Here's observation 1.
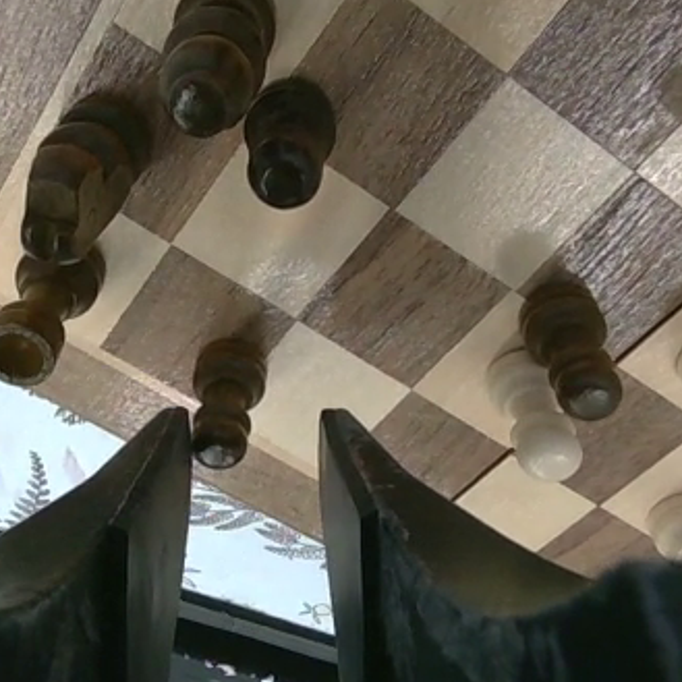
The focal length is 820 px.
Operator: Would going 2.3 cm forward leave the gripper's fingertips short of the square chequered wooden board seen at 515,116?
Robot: Yes
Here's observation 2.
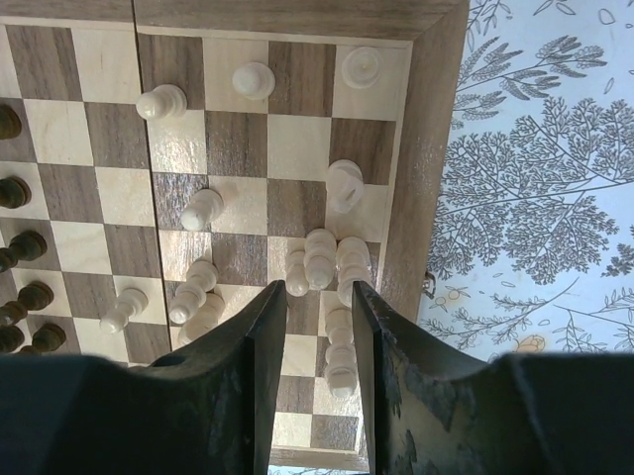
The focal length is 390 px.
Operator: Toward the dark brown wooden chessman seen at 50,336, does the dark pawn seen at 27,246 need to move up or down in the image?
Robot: down
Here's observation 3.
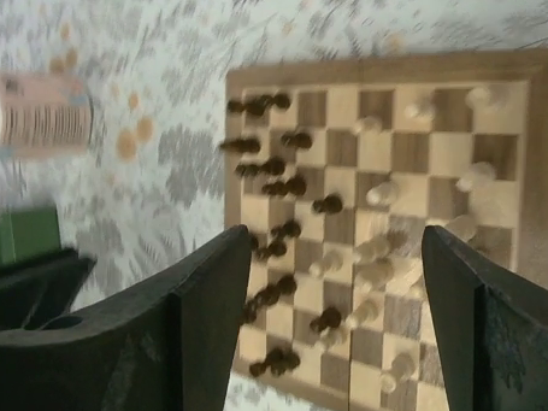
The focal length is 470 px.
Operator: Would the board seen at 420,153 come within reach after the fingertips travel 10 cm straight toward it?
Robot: No
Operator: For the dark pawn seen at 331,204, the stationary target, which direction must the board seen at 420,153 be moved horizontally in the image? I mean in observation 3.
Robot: left
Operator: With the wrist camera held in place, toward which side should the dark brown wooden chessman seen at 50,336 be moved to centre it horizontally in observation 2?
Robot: right
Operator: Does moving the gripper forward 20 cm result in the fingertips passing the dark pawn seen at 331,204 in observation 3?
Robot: Yes
